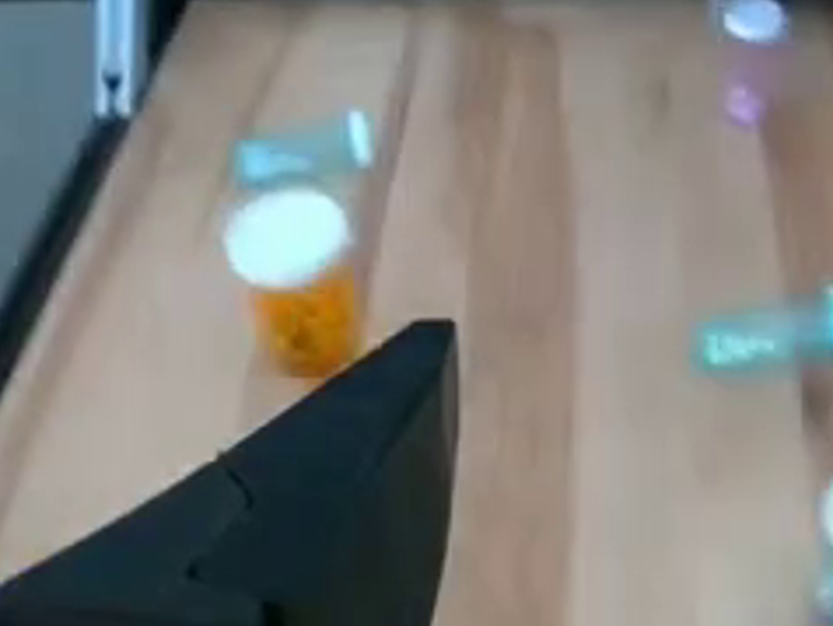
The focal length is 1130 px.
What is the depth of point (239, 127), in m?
0.582
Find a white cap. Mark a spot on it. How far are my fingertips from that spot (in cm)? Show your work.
Where the fingertips would meet: at (673, 367), depth ≈ 10.9 cm
White cap: at (288, 236), depth ≈ 42.9 cm
Ahead = object depth − fingertip depth = 42.9 − 10.9 = 32.0 cm
Right of the fingertips ≈ -11.5 cm
Down from the fingertips ≈ 0.5 cm
Straight-line distance = √(ahead² + right² + down²) = √(32.0² + (-11.5)² + 0.5²) = 34.0 cm
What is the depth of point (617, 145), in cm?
56.2
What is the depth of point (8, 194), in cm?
62.0
